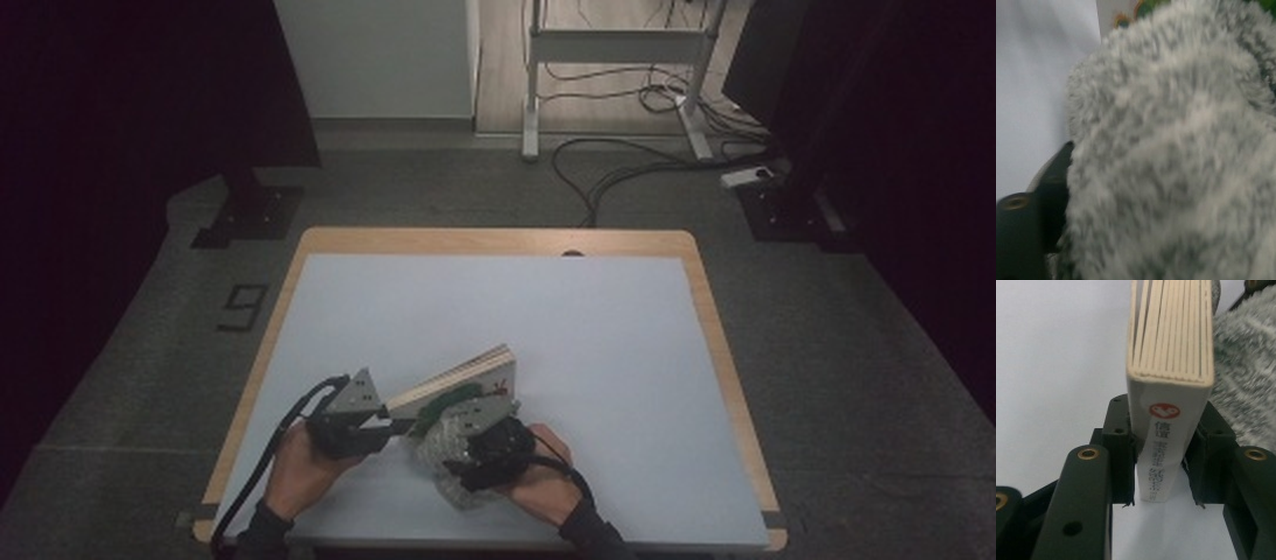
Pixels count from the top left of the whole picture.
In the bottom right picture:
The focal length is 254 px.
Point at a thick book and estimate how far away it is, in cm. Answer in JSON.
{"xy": [1169, 384], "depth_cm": 5.8}
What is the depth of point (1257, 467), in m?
0.070
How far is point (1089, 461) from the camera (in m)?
0.074
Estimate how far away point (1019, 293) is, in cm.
25.7
